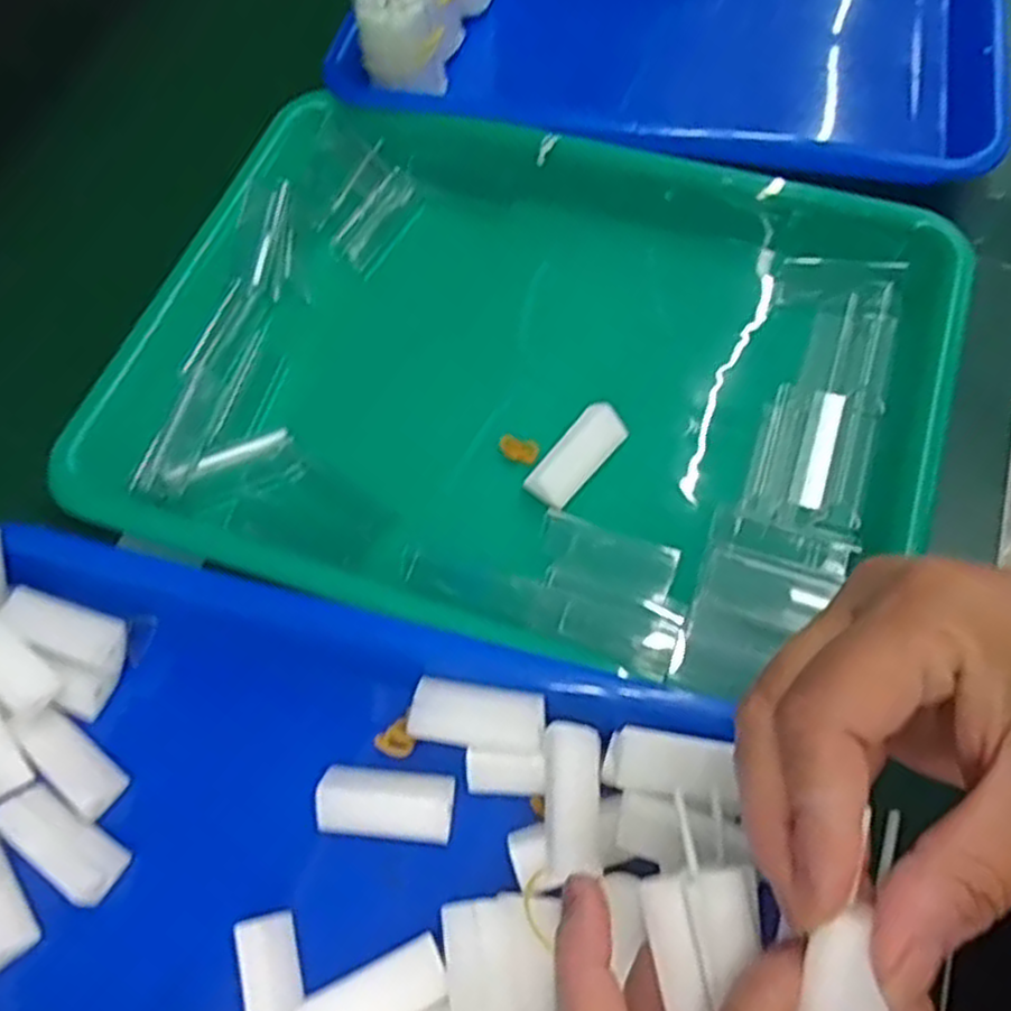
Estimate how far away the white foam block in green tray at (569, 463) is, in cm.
34.8
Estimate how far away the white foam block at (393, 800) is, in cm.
29.1
